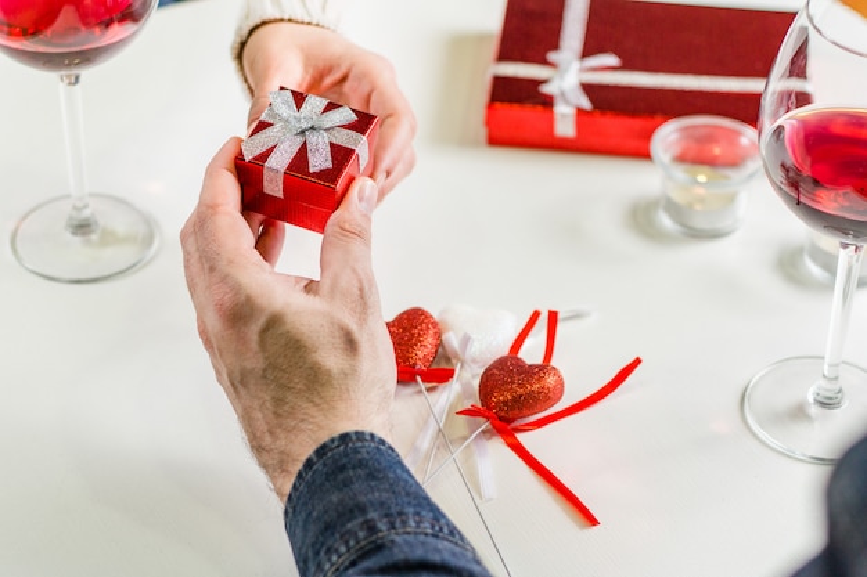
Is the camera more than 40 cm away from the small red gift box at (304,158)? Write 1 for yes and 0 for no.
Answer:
1
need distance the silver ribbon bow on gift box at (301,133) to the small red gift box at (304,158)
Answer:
1.4 cm
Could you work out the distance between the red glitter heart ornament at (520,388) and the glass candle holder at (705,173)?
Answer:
19.4 cm
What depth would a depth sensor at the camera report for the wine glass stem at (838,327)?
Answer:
79.8 cm
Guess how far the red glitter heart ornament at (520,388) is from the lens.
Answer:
80.1 cm
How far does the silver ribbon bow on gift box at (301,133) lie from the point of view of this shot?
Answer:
79.4 cm
